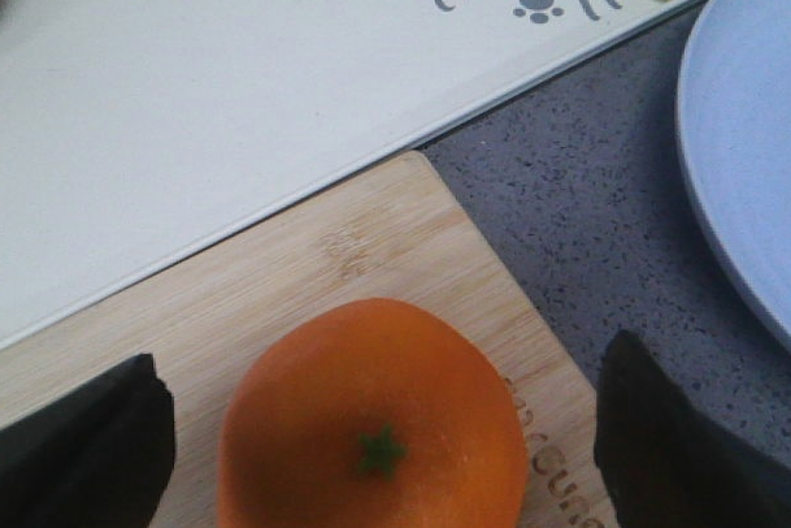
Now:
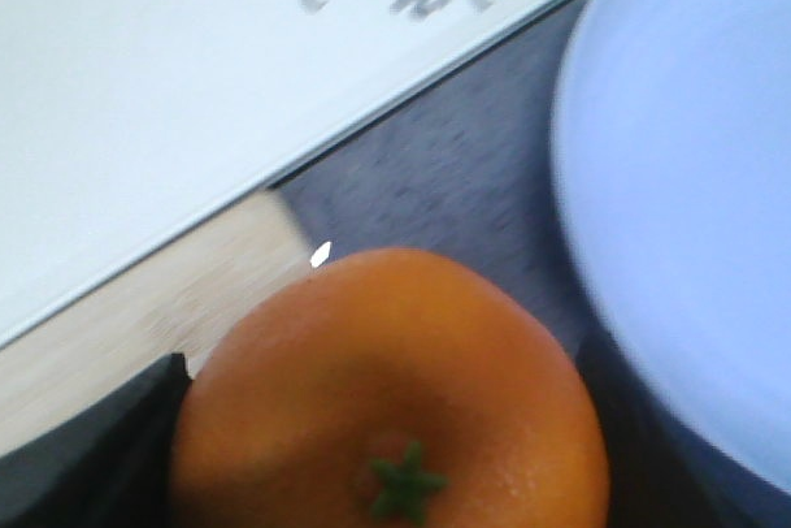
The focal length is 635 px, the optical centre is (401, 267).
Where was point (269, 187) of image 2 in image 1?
[414, 149]
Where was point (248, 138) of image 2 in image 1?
[394, 109]
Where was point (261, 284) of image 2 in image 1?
[416, 223]
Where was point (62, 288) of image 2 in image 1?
[244, 213]
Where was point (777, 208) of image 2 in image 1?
out of view
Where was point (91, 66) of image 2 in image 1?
[258, 41]
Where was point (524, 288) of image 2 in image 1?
[636, 251]
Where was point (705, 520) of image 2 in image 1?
on the gripper
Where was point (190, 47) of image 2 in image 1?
[343, 32]
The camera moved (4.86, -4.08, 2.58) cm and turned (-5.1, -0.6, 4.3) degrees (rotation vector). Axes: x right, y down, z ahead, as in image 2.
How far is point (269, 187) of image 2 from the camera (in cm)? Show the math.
Match in image 1: (414, 149)
Lens distortion: small
With the camera's turn undone = (414, 149) rotated by (5.1, 0.6, -4.3) degrees = (410, 88)
Parallax in x = 410 - 269 = 141 px
Pixels from centre = 410 - 401 = 9 px
Depth = (focal length * move right - pixels from centre * move ahead) / parallax = (635 * 4.86 - 9 * 2.58) / 141 = (3086.1 - 23.22) / 141 = 3062.88 / 141 = 21.7 cm
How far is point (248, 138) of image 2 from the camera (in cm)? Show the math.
Match in image 1: (394, 109)
Lens distortion: small
With the camera's turn undone = (394, 109) rotated by (5.1, 0.6, -4.3) degrees = (386, 48)
Parallax in x = 386 - 248 = 138 px
Pixels from centre = 386 - 401 = -15 px
Depth = (focal length * move right - pixels from centre * move ahead) / parallax = (635 * 4.86 - (-15) * 2.58) / 138 = (3086.1 - (-38.7)) / 138 = 3124.8 / 138 = 22.6 cm
